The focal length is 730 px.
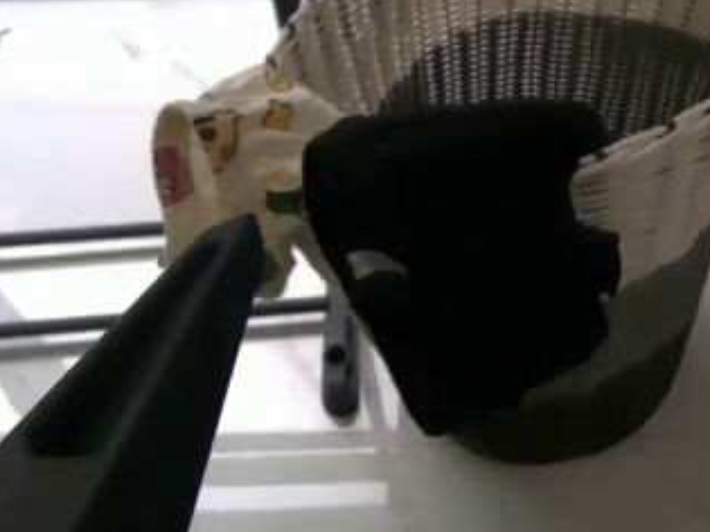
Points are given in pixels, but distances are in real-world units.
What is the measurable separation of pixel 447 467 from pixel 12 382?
499mm

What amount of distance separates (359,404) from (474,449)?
0.142 metres

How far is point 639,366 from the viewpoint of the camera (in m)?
0.615

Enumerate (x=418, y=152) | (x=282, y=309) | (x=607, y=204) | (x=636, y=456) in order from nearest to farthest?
(x=418, y=152) → (x=607, y=204) → (x=636, y=456) → (x=282, y=309)

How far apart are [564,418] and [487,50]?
382 millimetres

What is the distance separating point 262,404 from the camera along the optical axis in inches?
32.76

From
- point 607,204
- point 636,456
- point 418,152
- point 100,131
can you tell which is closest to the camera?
point 418,152

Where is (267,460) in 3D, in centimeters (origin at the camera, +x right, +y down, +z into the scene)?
(-8.8, 20.4, 79.0)

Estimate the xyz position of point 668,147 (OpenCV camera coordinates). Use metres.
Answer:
(0.179, -0.068, 0.393)

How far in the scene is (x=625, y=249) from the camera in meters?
0.451

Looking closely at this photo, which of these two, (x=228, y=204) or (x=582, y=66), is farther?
(x=582, y=66)

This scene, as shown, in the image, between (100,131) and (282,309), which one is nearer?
(282,309)

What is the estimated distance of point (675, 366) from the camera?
0.701 m

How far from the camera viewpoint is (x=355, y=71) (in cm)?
60.8

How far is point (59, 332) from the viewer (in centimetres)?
91.7

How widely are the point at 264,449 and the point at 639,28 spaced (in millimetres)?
596

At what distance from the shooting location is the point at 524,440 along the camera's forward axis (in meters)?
0.686

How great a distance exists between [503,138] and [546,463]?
1.577ft

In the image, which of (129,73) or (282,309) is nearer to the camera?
(282,309)

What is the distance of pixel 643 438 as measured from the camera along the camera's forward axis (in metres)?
0.749

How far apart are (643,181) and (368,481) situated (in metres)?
0.473

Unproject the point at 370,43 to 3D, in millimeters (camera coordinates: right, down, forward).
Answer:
(15, -188, 619)

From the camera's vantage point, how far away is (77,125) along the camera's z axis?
1155 millimetres
